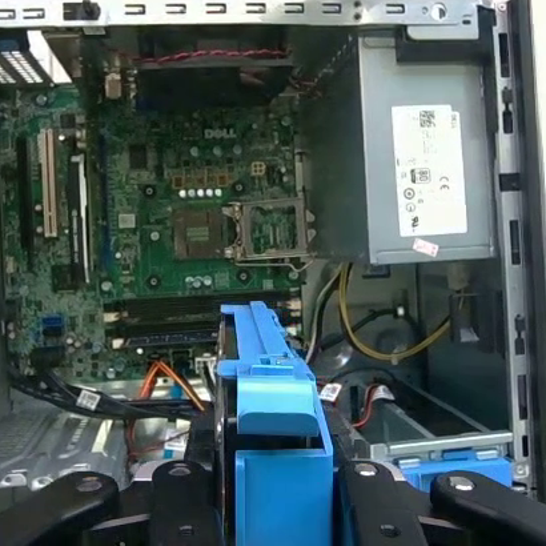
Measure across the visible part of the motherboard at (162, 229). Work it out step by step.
Physical size ≈ 24.7 cm
Edge pixels: (2, 235), (307, 225)
Size in pixels = sqrt((307 - 2)^2 + (235 - 225)^2) = 305 px
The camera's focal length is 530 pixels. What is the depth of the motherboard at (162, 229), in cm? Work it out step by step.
Depth = focal length * physical size / size in pixels = 530 * 24.7 / 305 = 42.9 cm
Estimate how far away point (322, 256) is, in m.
0.412
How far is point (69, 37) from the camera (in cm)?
31.7
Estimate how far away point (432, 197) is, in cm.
31.6
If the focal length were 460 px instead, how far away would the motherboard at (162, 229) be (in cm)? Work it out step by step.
Depth = focal length * physical size / size in pixels = 460 * 24.7 / 305 = 37.3 cm
